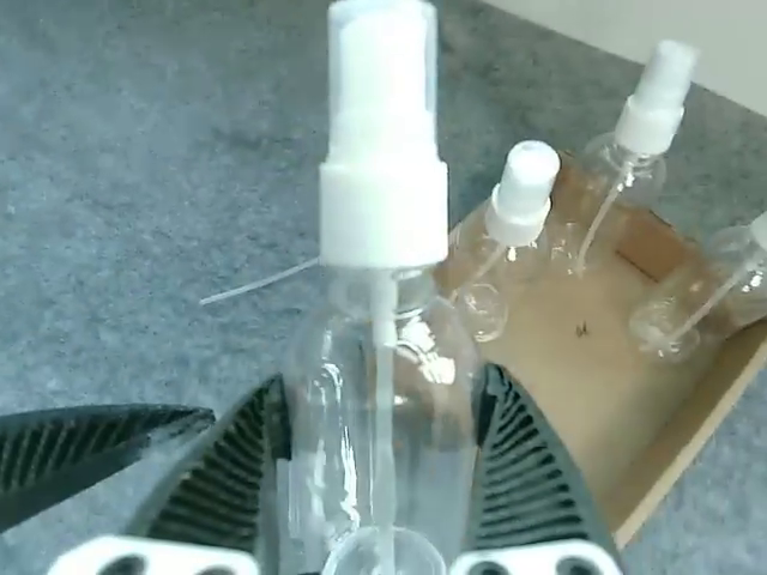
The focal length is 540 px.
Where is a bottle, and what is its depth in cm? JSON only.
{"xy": [712, 296], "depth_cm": 27.6}
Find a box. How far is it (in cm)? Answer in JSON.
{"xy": [632, 416], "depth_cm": 28.5}
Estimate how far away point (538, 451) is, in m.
0.098
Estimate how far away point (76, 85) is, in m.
0.391
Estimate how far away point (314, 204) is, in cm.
34.5
